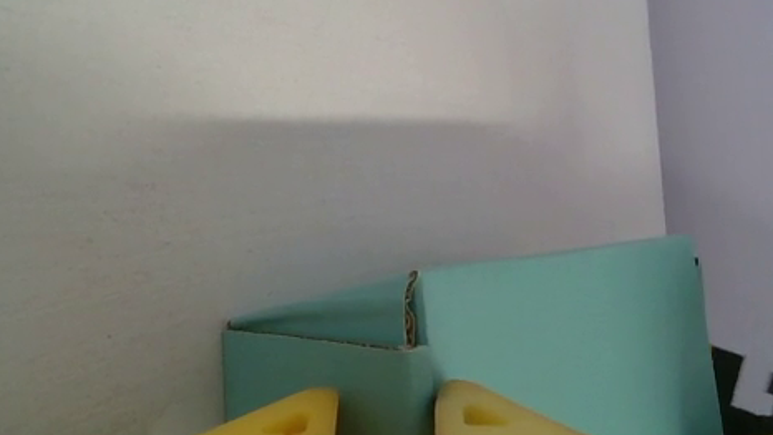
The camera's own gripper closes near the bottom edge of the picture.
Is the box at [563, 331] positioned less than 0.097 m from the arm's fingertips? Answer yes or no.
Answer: Yes
